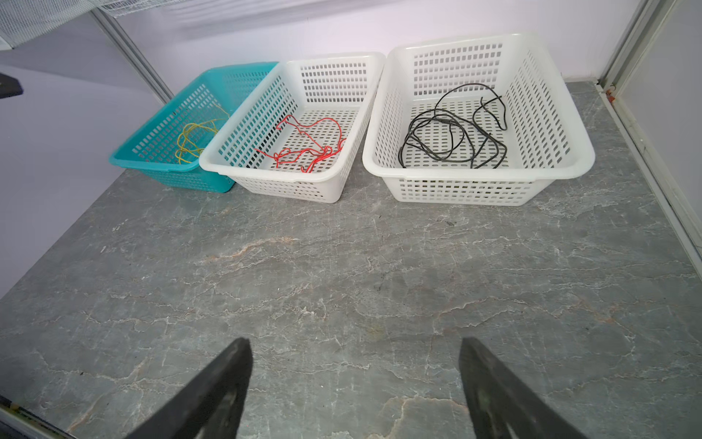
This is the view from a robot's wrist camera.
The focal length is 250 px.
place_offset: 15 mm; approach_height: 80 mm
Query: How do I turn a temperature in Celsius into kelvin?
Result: Add 273.15 to the Celsius temperature to get kelvin.
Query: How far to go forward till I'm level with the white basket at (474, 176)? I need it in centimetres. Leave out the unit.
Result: 20.6
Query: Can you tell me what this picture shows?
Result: Three plastic baskets, one teal and two white, stand in a row on a grey marbled surface, holding yellow, red and black cords.
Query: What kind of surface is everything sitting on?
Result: A grey, marble-patterned surface
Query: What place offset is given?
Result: The place offset is 15 mm.
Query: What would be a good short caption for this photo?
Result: Colourful cords sorted into plastic baskets
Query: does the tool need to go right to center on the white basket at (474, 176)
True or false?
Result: true
